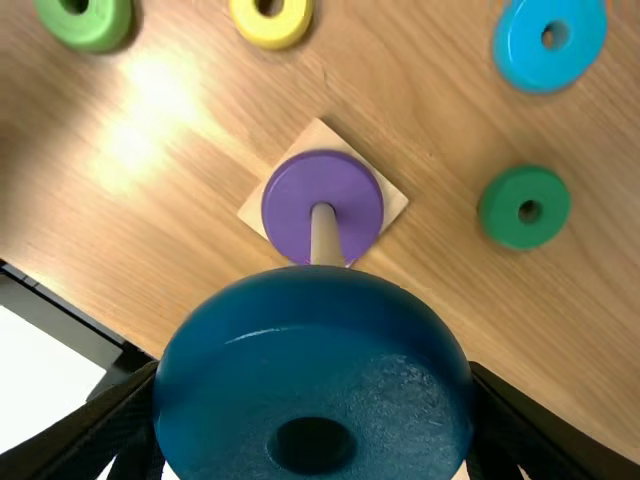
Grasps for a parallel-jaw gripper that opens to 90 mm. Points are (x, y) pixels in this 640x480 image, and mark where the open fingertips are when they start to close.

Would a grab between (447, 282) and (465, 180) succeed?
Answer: No

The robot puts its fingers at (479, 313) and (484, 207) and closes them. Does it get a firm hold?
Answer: No

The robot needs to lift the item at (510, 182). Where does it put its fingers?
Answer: [[488, 253], [550, 153]]

